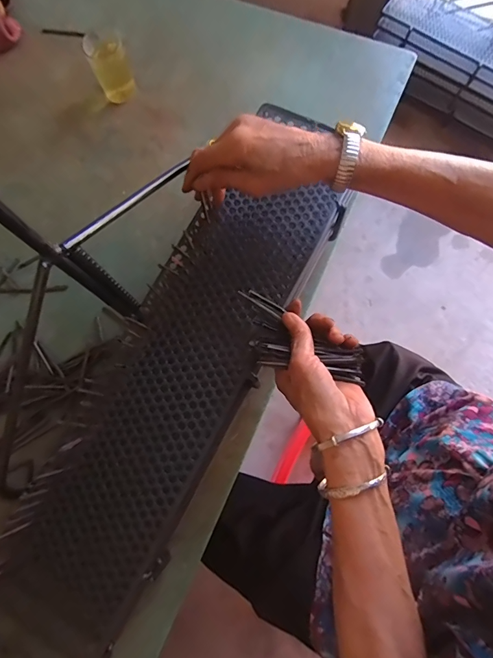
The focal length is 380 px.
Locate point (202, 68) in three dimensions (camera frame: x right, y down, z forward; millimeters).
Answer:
(-70, -418, 613)

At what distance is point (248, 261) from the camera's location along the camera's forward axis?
426 millimetres

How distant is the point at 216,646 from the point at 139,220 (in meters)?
0.963

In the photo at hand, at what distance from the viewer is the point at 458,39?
111.2 centimetres

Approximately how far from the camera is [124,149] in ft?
1.877

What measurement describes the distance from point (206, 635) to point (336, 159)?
104.1cm

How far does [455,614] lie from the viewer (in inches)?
10.82

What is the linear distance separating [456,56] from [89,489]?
54.13 inches

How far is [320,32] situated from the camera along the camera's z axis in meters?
0.596

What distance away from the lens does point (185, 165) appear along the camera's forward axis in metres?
0.372

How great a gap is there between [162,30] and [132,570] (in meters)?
0.767

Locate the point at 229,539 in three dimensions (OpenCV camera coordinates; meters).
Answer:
(-0.021, 0.266, 0.482)

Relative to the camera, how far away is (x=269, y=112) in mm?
473

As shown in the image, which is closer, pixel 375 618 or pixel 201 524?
pixel 375 618

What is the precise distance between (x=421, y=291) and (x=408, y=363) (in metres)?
0.711

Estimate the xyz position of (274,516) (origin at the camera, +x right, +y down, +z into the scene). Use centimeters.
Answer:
(3.6, 23.8, 48.5)

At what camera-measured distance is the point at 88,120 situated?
590mm

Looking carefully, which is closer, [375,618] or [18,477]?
[375,618]

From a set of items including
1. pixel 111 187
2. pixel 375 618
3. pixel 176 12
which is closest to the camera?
pixel 375 618

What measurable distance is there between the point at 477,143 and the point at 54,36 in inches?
50.52

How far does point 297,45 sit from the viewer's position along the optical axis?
1.942 ft

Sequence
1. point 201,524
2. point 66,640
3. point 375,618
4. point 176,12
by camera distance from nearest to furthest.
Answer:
point 375,618 → point 66,640 → point 201,524 → point 176,12

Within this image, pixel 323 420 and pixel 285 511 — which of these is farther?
pixel 285 511
